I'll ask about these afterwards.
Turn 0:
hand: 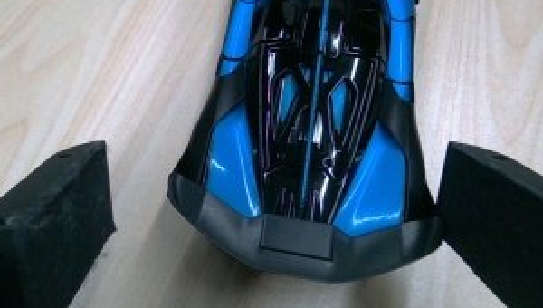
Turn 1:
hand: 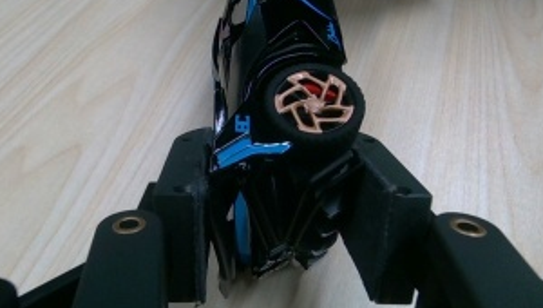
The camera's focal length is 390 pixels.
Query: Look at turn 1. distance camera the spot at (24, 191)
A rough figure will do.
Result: 142 mm
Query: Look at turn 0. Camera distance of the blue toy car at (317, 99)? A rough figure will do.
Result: 112 mm
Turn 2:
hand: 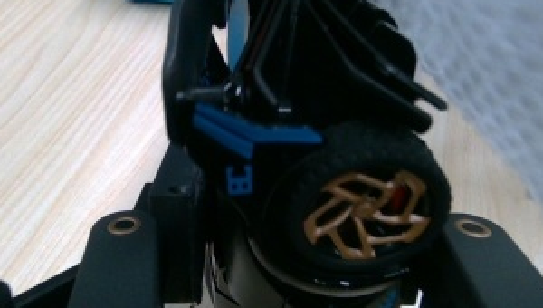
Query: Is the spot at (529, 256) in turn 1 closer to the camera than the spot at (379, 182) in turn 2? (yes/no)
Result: no
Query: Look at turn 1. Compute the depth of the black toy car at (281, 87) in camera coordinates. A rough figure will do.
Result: 81 mm
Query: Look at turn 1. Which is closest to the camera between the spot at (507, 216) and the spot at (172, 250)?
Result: the spot at (172, 250)
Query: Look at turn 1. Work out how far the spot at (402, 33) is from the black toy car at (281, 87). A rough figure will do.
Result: 136 mm
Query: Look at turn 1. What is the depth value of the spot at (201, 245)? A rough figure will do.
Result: 77 mm
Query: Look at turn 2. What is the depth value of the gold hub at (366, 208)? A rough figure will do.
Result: 67 mm
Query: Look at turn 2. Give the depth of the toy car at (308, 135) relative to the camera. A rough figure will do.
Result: 62 mm
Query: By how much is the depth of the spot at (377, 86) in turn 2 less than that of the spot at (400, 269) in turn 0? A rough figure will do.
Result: 61 mm
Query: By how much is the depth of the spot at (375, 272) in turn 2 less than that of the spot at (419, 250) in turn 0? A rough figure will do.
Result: 24 mm
